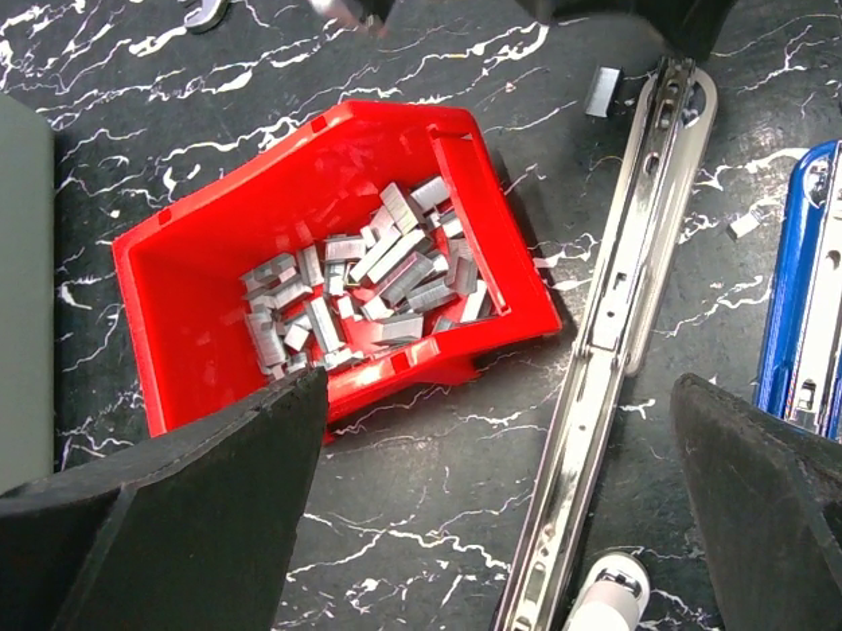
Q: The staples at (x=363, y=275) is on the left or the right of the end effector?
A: Left
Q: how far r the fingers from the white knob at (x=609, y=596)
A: 12.4 cm
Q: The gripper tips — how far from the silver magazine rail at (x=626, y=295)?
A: 12.6 cm
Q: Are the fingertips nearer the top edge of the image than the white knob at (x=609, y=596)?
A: Yes
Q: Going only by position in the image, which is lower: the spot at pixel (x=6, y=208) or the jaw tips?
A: The jaw tips
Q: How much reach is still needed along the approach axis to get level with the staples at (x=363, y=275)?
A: 13.1 cm
